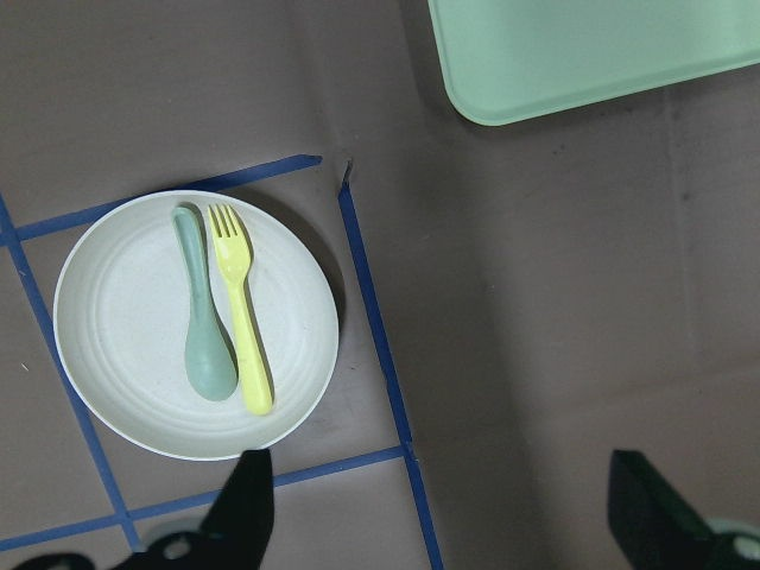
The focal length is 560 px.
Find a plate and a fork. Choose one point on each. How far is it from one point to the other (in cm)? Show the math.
Plate: at (119, 337), depth ≈ 42.0 cm
Fork: at (240, 322), depth ≈ 41.0 cm
Offset in the image plane ≈ 9.6 cm
Depth offset = 42.0 - 41.0 = 1.0 cm
Total distance = √(offset in the image plane² + depth offset²) = √(9.6² + 1.0²) = 9.7 cm
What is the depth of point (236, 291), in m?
0.405
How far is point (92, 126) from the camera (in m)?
0.384
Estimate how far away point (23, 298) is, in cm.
41.2
